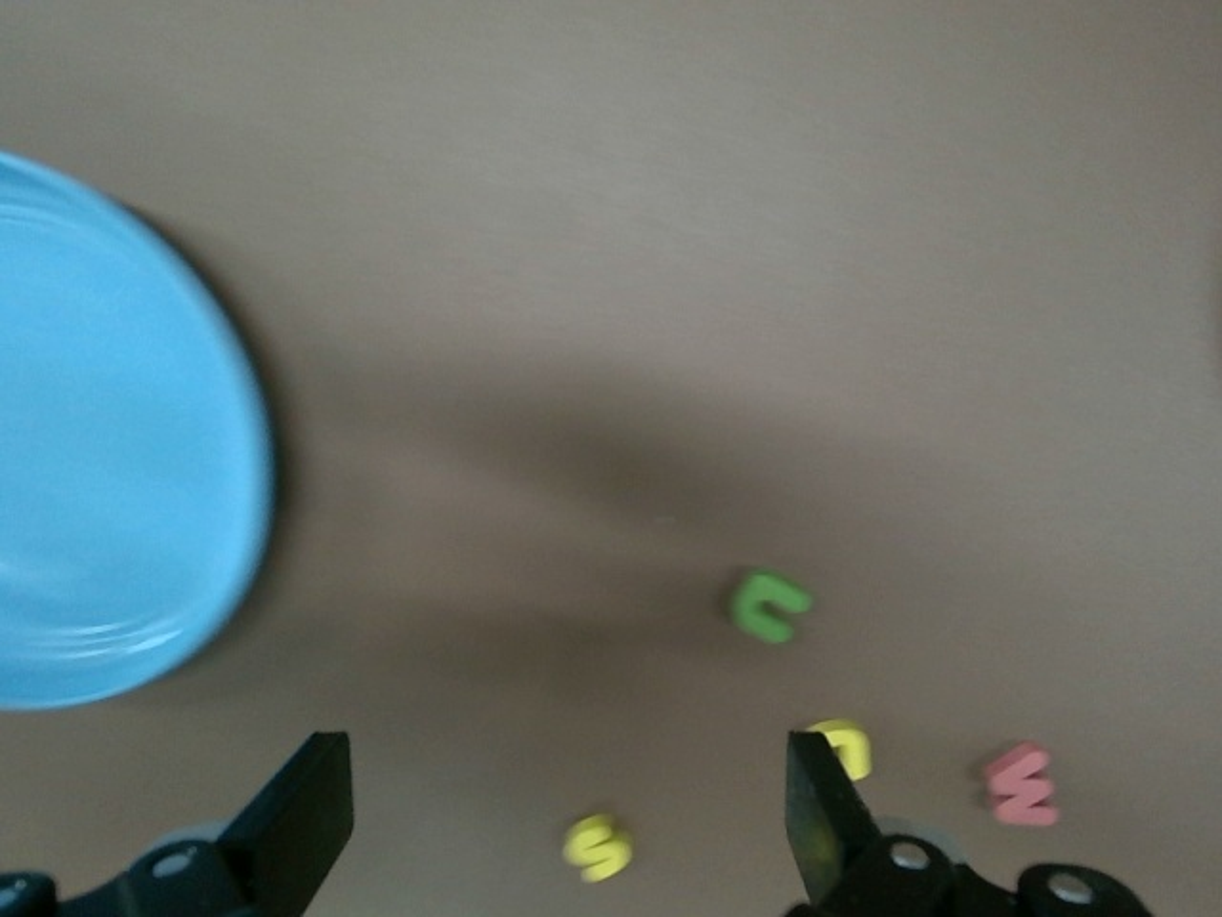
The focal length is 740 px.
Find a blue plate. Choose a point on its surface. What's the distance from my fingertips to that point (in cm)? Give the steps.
Where the fingertips would meet: at (570, 746), depth ≈ 16.4 cm
Blue plate: at (134, 419), depth ≈ 27.1 cm
Ahead = object depth - fingertip depth = 27.1 - 16.4 = 10.7 cm
Right of the fingertips ≈ -16.8 cm
Down from the fingertips ≈ -8.0 cm
Straight-line distance = √(ahead² + right² + down²) = √(10.7² + (-16.8)² + (-8.0)²) = 21.5 cm
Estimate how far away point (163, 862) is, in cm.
10.3
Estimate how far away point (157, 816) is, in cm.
31.7
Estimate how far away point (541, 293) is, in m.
0.265
